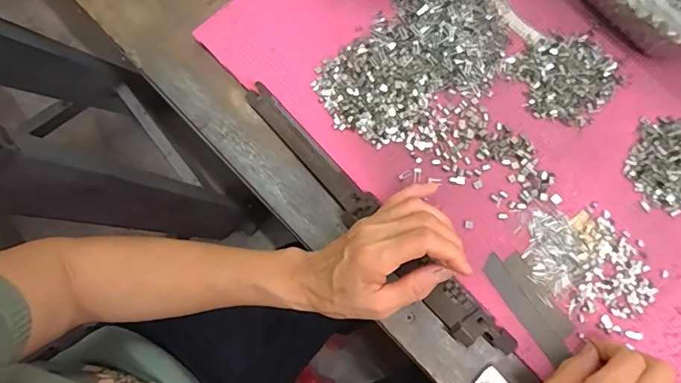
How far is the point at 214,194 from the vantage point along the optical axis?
3.255ft

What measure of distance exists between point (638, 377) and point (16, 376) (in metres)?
0.41

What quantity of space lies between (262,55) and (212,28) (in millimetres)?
56

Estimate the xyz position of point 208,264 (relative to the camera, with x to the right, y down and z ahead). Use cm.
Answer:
(-10.6, 5.9, 37.1)

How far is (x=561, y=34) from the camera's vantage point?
43.8 cm

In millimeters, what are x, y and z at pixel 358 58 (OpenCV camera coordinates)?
(17, -122, 423)

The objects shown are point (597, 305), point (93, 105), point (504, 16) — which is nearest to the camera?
point (597, 305)

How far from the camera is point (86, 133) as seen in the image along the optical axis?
3.533 feet

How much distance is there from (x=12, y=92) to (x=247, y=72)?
3.485 feet

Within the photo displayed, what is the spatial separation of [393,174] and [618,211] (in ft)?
0.65

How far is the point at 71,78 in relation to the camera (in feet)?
2.93

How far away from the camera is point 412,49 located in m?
0.43

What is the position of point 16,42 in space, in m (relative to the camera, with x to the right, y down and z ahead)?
(-0.522, -0.241, 0.743)

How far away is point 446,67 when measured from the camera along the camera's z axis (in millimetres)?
423

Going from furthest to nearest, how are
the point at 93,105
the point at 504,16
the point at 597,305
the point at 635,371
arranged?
the point at 93,105 → the point at 504,16 → the point at 597,305 → the point at 635,371

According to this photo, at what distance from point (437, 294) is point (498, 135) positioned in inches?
6.04

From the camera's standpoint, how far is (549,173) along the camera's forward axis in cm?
40.7

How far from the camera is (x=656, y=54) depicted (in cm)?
41.9

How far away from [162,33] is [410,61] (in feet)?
0.80

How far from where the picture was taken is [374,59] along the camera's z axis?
416 mm

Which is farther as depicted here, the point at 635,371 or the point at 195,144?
the point at 195,144

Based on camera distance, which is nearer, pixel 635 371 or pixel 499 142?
pixel 635 371

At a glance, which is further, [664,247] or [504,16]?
[504,16]
